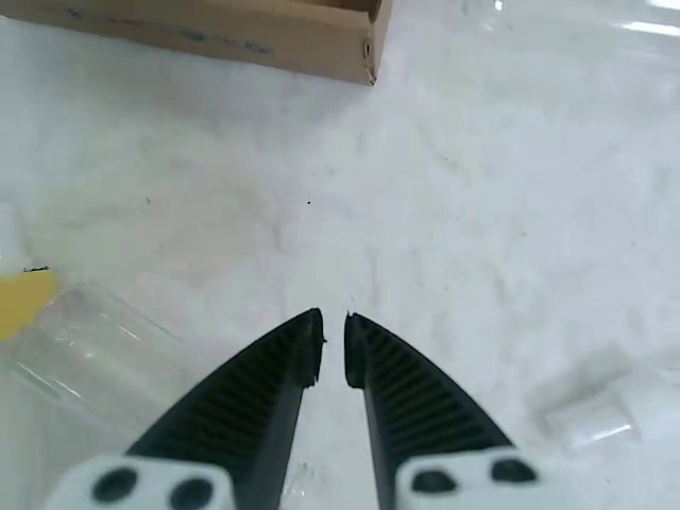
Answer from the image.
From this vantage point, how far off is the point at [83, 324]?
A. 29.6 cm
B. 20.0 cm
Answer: B
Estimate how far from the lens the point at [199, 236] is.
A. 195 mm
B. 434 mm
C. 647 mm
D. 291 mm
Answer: A
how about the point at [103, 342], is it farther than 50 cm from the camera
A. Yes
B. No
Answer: B
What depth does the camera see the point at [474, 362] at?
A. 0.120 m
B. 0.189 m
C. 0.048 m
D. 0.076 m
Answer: B
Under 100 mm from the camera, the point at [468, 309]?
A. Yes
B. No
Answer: B
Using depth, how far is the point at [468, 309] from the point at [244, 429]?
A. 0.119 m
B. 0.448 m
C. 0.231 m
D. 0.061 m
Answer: A
